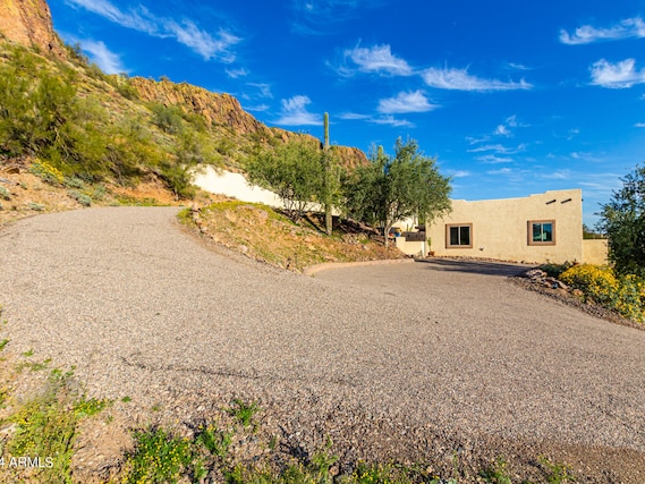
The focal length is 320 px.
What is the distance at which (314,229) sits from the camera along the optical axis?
19776mm

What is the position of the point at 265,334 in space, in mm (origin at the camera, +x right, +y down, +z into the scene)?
(-820, 1359, 4719)

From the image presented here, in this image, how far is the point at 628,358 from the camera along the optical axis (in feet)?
15.1

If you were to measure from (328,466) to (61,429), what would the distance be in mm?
2202

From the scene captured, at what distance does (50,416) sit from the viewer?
2837 mm

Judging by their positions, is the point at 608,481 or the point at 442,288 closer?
the point at 608,481

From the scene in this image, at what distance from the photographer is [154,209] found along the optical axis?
47.1 ft

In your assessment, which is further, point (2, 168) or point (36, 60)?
point (36, 60)

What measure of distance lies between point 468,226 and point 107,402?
22227mm

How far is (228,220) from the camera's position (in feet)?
41.4

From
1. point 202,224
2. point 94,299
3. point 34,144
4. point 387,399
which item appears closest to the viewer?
point 387,399

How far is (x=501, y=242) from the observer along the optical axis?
20.5 metres

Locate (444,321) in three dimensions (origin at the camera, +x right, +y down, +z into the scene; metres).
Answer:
(2.29, 1.48, 5.87)

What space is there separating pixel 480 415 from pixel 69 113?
21.0 metres

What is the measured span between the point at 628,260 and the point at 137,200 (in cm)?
2220

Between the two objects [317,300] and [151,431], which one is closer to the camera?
[151,431]

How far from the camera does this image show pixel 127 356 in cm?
385

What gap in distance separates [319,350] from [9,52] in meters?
31.3

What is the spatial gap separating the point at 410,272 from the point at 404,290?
463 centimetres

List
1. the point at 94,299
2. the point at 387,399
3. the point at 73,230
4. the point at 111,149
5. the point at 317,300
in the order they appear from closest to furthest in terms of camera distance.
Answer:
the point at 387,399 → the point at 94,299 → the point at 317,300 → the point at 73,230 → the point at 111,149

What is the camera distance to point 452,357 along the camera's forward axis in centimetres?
422

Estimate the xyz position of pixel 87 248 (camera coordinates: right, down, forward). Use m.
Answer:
(-5.38, 0.15, 7.61)

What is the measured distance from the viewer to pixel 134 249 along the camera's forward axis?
8.07m
